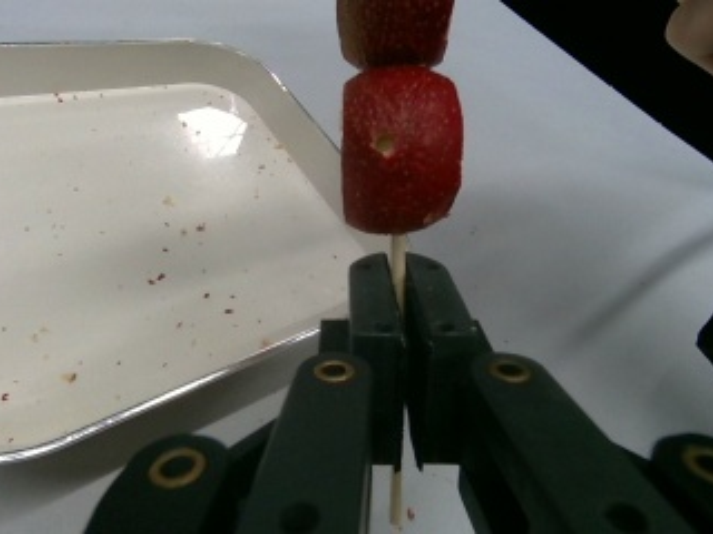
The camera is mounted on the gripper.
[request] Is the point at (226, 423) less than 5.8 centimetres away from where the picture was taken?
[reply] no
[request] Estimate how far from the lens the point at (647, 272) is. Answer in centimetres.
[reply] 24.7
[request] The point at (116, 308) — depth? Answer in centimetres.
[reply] 13.9
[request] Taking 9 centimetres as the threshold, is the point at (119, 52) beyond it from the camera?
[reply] yes
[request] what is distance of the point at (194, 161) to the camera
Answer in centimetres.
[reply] 18.7
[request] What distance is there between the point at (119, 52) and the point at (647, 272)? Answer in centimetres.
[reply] 26.6
